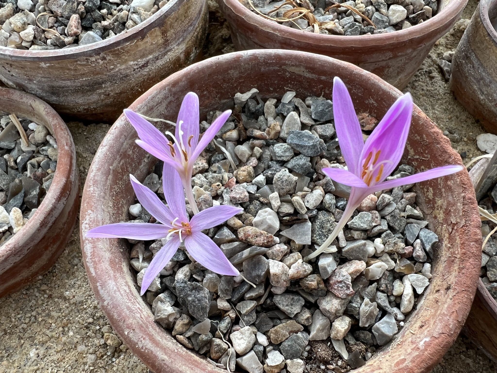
Is the veined petal at (347, 126) or is the small flat rock at (194, 298) the farther one from the camera?
Answer: the small flat rock
Tell me the distance from the viewpoint to the pale lilac flower at (371, 153). Report lengths in inches.
Answer: 8.1 inches
How far away from the viewer does the spot at pixel (345, 288) sit (inches)?
Answer: 10.3 inches
